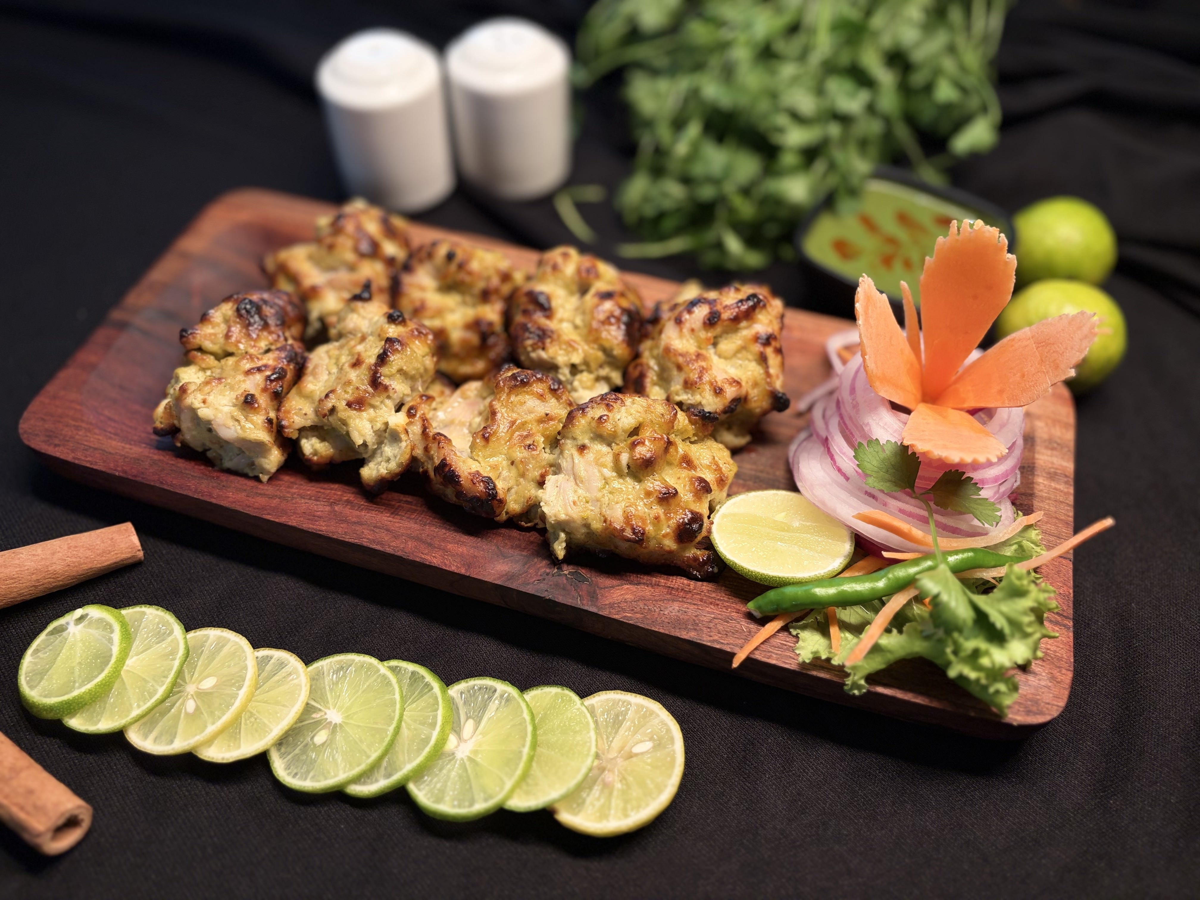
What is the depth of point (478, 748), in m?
0.272
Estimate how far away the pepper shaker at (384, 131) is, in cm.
38.6
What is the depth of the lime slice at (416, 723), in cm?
24.9
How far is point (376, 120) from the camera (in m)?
0.360
